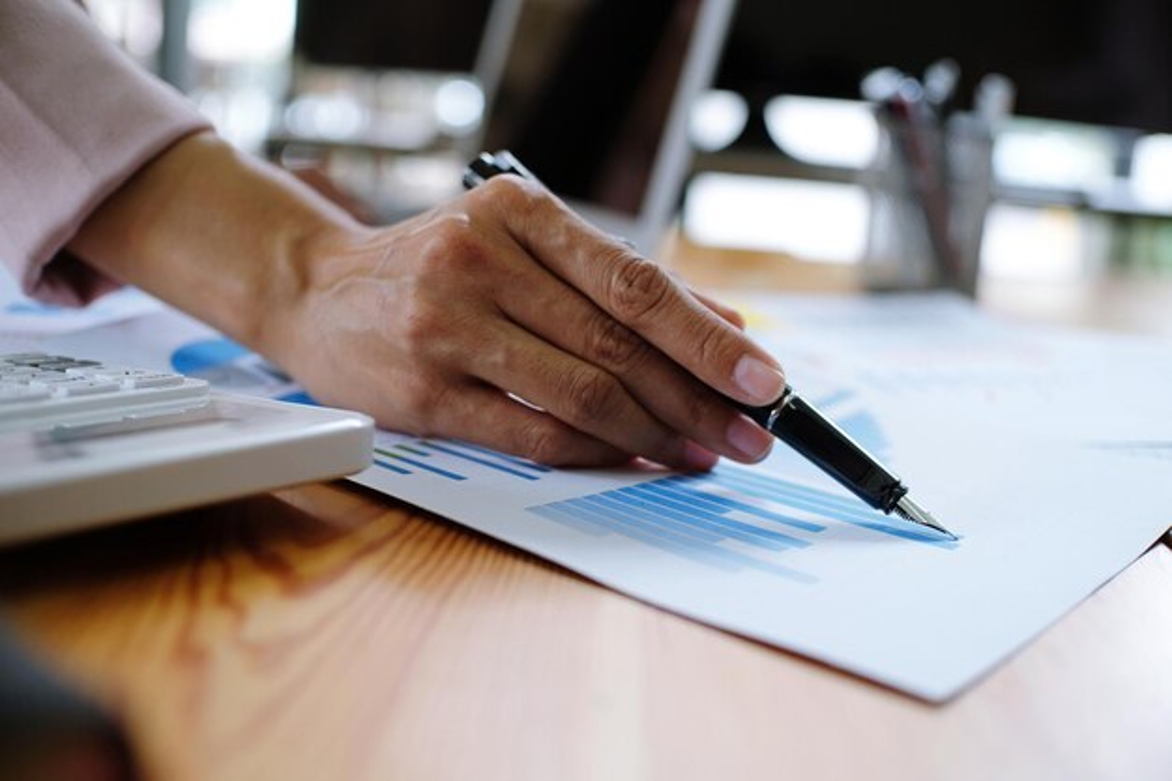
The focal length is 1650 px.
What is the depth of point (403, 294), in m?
0.40
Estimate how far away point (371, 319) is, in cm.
40.7
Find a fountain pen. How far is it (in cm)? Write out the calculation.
Pixel: (787, 411)
Edge pixels: (476, 160), (955, 538)
Size in the image = √((955 - 476)² + (538 - 160)²) = 610 px
Physical size ≈ 13.5 cm
Depth = focal length · physical size / size in the image = 1650 · 13.5 / 610 = 36.5 cm
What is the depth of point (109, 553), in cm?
31.1
